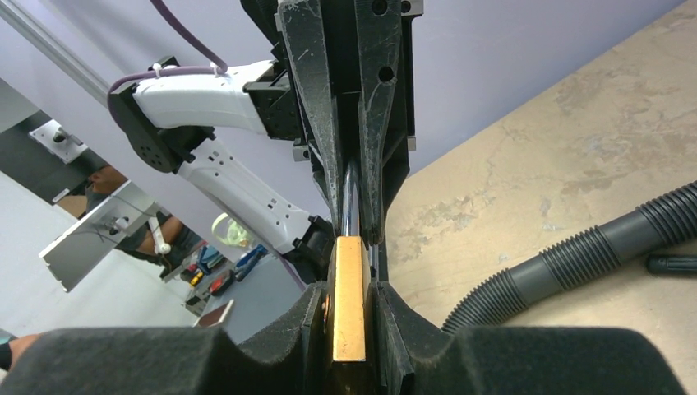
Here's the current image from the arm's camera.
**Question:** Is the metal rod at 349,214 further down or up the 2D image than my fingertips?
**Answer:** up

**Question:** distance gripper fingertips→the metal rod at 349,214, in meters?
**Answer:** 0.031 m

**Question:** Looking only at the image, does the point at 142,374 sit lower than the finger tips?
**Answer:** yes

